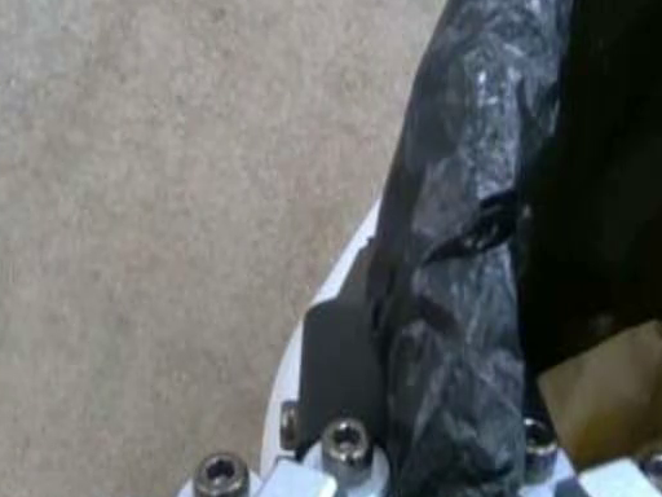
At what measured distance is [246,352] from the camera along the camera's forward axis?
479 millimetres

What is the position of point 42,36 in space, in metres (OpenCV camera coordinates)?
(-0.249, -0.136, 0.553)

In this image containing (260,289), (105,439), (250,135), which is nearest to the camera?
(105,439)

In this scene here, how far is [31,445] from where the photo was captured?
413 millimetres

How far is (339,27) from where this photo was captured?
0.650 meters

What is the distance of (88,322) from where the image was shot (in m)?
0.458

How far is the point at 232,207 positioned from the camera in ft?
1.735

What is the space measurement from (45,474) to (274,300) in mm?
188

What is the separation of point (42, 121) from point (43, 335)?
0.483 feet

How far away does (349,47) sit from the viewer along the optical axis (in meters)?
0.642

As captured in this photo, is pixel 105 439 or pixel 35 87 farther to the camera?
pixel 35 87

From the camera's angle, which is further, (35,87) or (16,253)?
(35,87)

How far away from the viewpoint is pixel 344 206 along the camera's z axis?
0.559 m

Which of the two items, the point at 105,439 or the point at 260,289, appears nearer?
the point at 105,439

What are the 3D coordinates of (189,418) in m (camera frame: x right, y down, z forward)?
(-0.100, 0.091, 0.447)

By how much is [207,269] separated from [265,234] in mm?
55

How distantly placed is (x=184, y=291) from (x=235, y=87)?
0.554ft

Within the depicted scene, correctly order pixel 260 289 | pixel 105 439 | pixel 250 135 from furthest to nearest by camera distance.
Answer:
1. pixel 250 135
2. pixel 260 289
3. pixel 105 439

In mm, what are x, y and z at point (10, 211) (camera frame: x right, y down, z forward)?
(-241, -21, 479)

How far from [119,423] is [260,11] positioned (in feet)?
1.116

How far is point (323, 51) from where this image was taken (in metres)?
0.631

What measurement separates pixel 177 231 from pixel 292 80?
6.65 inches

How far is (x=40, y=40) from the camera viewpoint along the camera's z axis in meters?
0.552
